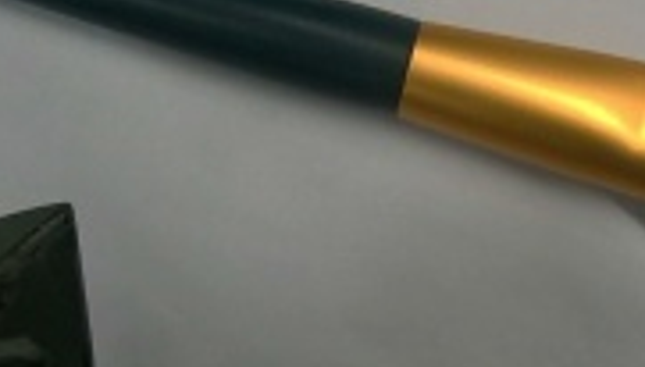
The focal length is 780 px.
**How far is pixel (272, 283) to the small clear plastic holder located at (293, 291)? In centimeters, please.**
I can't find the small clear plastic holder in this picture.

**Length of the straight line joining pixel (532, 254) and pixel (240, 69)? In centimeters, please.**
Roughly 6.4 cm in a straight line.

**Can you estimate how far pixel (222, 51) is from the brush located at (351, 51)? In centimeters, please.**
Around 2.3 cm, point to point.

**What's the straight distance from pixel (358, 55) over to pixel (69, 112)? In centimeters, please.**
Best guess: 5.7 cm.

